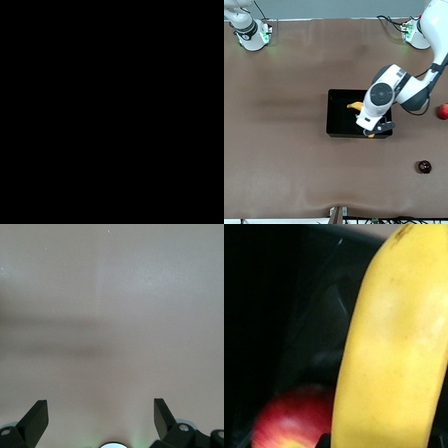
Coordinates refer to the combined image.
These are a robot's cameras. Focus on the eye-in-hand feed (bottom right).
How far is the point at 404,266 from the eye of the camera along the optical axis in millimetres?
120

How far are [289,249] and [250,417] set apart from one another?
0.479 feet

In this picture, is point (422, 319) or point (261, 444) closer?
point (422, 319)

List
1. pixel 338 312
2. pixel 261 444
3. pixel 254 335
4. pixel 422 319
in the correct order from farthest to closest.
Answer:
pixel 254 335 → pixel 338 312 → pixel 261 444 → pixel 422 319

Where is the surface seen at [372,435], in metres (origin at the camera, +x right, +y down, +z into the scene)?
(0.013, 0.034, 0.130)

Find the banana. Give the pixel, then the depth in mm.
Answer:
(397,370), 122 mm

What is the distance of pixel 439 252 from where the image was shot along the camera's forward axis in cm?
11.8

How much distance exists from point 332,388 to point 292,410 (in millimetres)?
47

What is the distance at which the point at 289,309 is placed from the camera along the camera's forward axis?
11.88 inches

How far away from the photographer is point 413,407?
12.5 centimetres

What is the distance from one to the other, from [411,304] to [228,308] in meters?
0.17

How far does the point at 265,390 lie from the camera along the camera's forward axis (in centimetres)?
32.9

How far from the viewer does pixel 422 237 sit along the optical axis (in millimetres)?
120

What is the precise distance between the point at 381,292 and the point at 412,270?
0.040ft

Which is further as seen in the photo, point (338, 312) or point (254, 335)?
point (254, 335)

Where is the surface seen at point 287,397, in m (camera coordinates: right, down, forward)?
(-0.032, 0.042, 0.272)

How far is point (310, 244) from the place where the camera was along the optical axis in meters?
0.28

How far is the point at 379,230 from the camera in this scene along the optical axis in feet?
0.87
